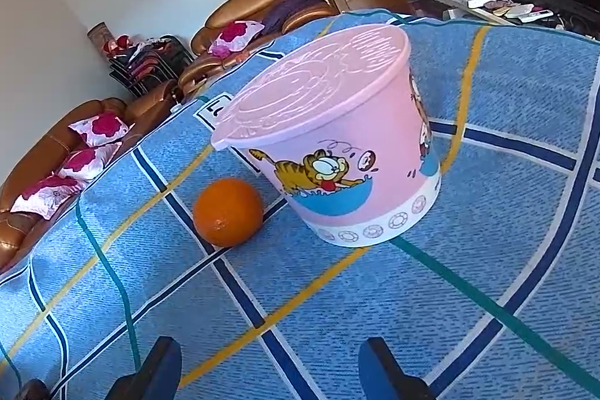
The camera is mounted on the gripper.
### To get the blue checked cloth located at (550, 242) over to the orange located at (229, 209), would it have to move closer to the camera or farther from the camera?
Farther.

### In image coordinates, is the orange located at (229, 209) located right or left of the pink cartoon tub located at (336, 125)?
Left.

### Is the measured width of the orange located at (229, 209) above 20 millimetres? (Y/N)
Y.

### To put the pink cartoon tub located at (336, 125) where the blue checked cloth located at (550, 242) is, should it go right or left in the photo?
Right.

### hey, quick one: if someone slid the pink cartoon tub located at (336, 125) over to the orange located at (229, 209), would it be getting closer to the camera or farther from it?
Farther.

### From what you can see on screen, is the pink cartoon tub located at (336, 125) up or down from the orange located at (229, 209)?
Up.

